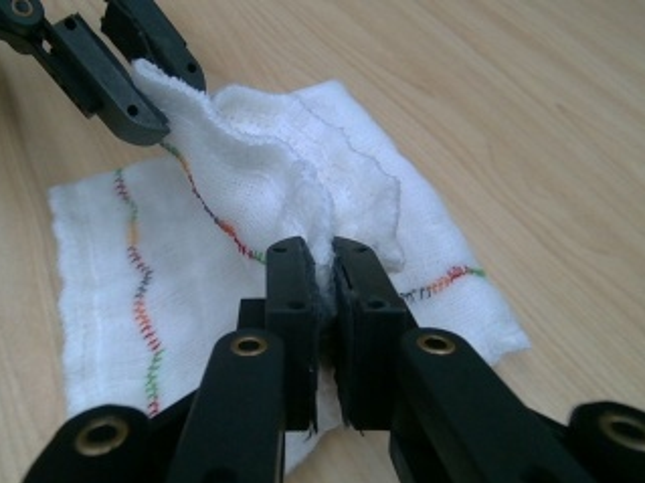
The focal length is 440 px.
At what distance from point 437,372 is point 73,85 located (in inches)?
4.86

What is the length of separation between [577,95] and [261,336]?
282 mm

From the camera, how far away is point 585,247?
0.698 ft

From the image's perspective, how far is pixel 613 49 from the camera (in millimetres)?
311

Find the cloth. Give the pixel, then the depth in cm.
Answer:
(278, 172), 10.1 cm

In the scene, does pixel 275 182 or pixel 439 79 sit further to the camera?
pixel 439 79

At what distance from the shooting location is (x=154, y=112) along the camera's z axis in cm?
12.6

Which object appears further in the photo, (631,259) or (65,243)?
(631,259)

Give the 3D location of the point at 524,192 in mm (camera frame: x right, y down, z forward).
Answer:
(99, -24, 227)

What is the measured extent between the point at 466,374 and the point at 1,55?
0.288 metres

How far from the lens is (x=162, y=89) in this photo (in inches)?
4.83

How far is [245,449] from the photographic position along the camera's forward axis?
0.049 m

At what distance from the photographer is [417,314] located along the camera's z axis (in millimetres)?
172

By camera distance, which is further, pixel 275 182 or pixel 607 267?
pixel 607 267

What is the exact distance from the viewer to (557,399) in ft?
0.560

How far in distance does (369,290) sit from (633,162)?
23.7cm

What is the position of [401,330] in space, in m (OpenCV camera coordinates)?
(0.013, 0.015, 0.075)

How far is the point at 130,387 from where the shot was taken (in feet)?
0.467
